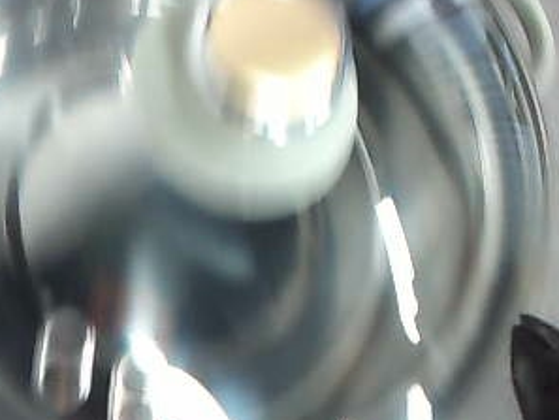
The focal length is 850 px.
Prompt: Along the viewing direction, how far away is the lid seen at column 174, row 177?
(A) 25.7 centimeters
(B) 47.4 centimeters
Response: A

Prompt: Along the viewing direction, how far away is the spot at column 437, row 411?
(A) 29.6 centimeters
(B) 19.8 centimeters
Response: A

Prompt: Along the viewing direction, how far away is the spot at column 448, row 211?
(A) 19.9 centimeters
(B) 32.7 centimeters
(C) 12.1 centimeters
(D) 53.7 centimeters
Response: B

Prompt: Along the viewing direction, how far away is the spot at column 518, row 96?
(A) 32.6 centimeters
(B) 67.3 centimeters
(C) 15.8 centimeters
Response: A

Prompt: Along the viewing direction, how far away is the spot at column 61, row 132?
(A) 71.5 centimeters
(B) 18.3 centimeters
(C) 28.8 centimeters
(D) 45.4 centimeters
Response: C

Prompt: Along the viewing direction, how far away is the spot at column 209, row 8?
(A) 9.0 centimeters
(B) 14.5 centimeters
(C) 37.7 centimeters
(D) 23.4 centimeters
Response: D

